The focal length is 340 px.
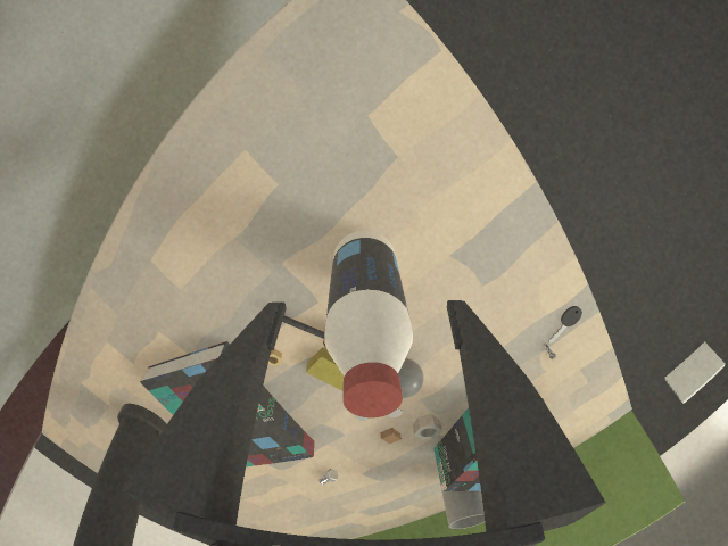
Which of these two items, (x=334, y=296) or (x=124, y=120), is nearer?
(x=334, y=296)

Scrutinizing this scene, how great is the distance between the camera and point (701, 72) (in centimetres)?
73.2

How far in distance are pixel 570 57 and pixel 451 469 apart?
1.182 meters

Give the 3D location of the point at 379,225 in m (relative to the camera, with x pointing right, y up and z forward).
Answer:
(0.013, 0.039, 0.281)

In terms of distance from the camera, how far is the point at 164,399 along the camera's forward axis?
13.99 inches

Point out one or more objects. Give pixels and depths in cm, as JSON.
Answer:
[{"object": "block", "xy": [390, 436], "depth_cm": 41.4}, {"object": "nut", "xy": [276, 360], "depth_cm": 35.0}, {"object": "key", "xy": [568, 321], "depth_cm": 33.7}, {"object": "bottle", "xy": [367, 323], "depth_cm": 18.3}, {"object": "ball", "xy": [411, 378], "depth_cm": 32.2}, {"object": "book", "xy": [271, 419], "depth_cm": 36.8}]

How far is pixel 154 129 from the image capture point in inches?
18.69

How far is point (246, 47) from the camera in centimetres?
20.5

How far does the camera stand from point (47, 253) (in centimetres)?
38.7

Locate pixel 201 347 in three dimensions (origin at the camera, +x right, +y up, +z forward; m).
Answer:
(-0.182, -0.082, 0.346)

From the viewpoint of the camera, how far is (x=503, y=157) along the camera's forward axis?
0.825 ft

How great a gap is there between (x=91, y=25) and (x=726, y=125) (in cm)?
209.6

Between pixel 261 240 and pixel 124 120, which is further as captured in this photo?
pixel 124 120

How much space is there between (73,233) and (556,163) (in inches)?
52.26

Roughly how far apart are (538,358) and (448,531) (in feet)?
2.023

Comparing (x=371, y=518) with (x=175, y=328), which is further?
(x=371, y=518)

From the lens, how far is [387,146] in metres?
0.248

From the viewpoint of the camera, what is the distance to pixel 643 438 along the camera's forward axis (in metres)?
0.486
